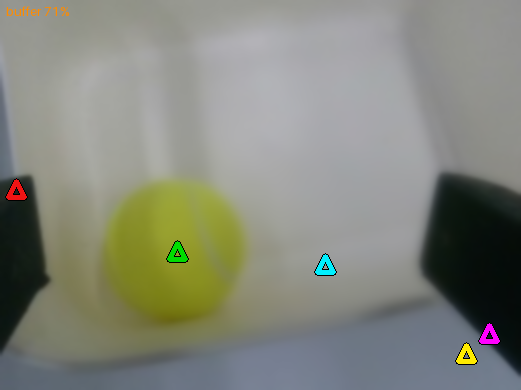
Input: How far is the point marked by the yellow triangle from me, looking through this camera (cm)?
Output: 25.7cm
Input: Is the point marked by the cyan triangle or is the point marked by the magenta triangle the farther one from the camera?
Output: The point marked by the cyan triangle
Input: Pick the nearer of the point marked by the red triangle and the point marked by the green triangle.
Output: The point marked by the red triangle
